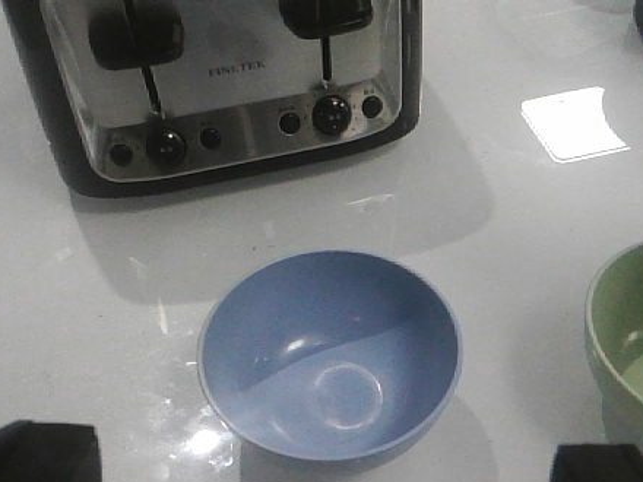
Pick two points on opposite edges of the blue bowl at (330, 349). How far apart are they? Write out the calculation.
True size ≈ 13.3 cm
Opposite edges: (199, 356), (459, 356)
Apparent size = 459 − 199 = 260 px
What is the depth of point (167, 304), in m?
0.465
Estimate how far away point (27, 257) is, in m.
0.496
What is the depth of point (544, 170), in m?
0.530
